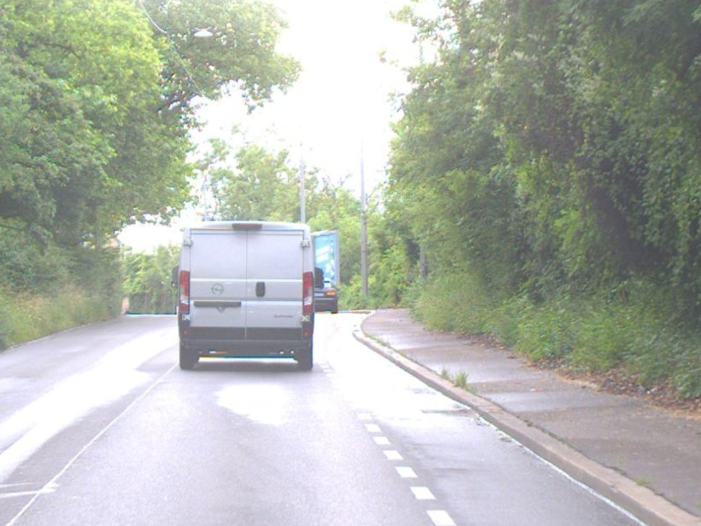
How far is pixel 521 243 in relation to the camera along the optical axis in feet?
178

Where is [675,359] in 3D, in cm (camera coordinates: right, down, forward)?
(351, 104, 3124)

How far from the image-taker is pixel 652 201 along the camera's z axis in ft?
108

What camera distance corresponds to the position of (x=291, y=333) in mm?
42360

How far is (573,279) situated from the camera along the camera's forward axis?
4776cm

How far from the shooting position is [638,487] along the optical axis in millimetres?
19025

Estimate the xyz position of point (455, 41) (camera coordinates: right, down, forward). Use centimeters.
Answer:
(177, -373, 4911)

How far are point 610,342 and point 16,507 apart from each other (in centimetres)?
1888

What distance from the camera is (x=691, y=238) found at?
32.0 meters

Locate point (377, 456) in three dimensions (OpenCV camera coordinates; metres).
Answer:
(0.22, 1.58, 23.82)

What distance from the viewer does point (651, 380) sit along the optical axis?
32701 mm

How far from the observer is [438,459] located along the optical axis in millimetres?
23365

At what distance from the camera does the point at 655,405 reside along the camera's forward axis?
1140 inches

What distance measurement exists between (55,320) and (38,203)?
615 centimetres
